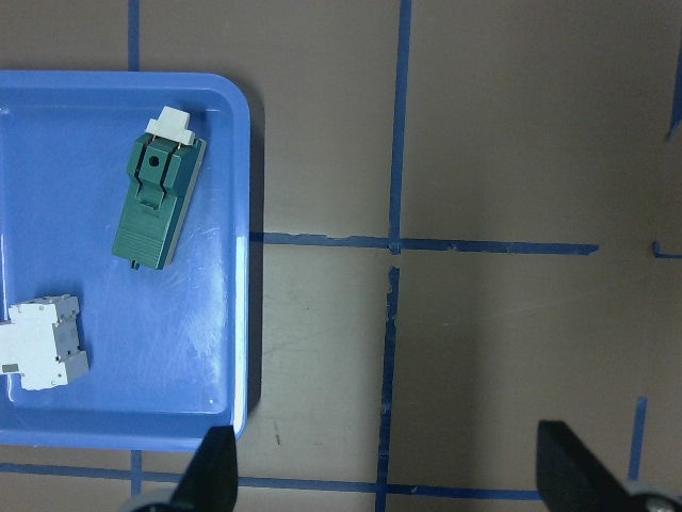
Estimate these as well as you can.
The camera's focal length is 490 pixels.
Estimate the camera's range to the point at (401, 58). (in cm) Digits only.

43.6

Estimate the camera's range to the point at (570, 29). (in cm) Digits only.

43.0

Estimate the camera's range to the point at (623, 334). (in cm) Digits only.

45.8

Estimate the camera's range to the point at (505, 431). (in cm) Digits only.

47.1

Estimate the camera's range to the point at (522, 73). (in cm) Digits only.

43.5

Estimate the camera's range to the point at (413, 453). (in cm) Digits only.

47.6

